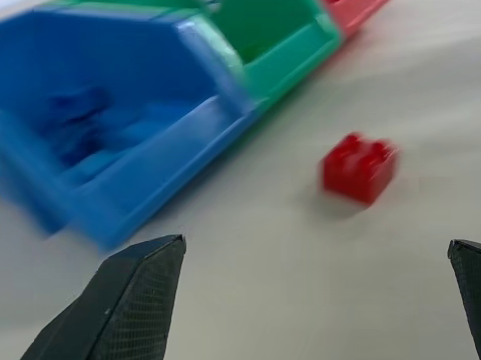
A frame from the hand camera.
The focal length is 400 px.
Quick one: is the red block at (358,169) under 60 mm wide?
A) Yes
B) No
A) Yes
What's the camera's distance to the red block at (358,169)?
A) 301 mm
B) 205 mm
B) 205 mm
